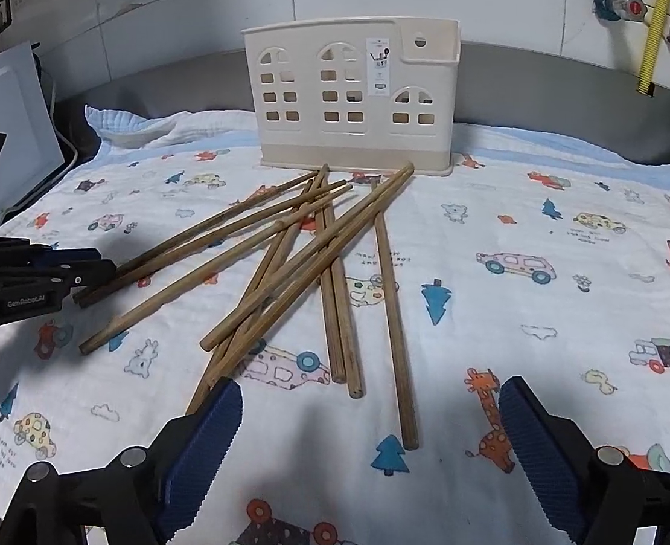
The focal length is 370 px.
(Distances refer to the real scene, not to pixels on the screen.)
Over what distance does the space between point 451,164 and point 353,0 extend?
23.9cm

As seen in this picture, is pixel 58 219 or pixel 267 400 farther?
pixel 58 219

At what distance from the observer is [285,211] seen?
0.301 meters

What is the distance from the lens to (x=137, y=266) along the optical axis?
258mm

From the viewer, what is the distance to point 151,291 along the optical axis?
0.244m

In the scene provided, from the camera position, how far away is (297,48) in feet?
0.909

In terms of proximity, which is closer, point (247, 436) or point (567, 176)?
point (247, 436)

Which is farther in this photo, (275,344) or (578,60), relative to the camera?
(578,60)

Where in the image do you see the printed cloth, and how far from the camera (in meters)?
(580, 367), 0.163 meters

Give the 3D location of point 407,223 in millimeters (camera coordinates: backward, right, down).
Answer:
(-271, 53, -36)

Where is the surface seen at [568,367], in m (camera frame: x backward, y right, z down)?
(-0.164, 0.123, 0.050)

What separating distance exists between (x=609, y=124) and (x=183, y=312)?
1.674ft

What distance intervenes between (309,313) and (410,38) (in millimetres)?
269

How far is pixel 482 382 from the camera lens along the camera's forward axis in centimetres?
16.6

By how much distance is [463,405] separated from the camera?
0.522ft

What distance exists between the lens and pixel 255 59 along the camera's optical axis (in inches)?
11.70

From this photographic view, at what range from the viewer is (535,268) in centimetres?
22.4

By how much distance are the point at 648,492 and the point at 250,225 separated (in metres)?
0.290

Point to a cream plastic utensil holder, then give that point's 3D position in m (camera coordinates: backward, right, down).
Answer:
(350, 101), at (-0.298, 0.012, -0.147)
